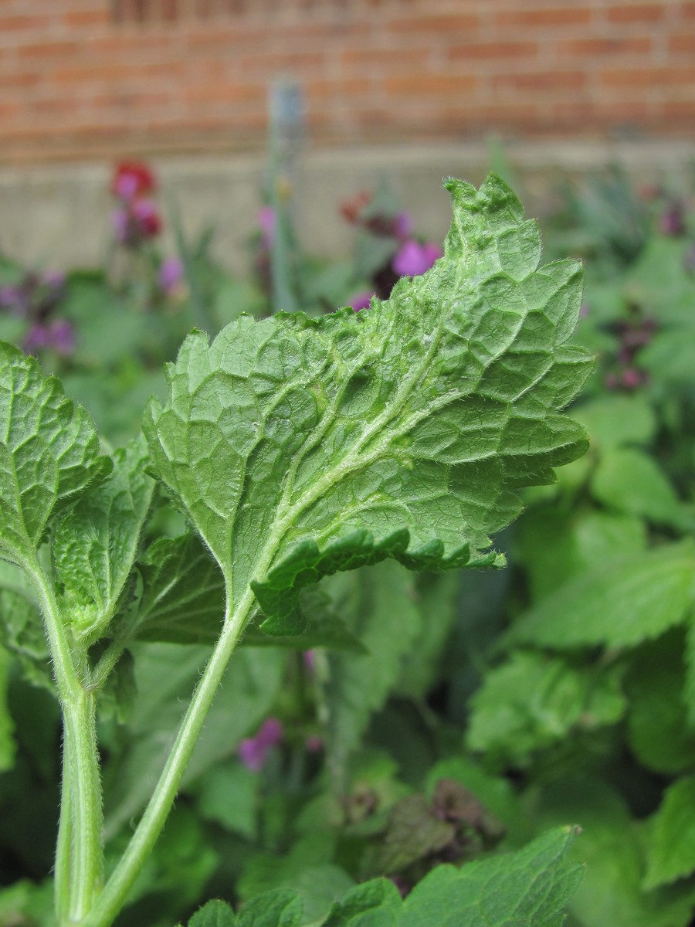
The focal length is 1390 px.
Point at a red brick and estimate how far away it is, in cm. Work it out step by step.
Location: (544, 17)
Opposite edges: (493, 18), (590, 15)
Size in the image = sqrt((590 - 493)^2 + (18 - 15)^2) = 97 px
Real size ≈ 20.0 cm
Distance = focal length * real size / size in the image = 1390 * 20.0 / 97 = 286.6 cm
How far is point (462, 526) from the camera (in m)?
0.735
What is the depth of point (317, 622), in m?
0.815
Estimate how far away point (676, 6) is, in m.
2.776
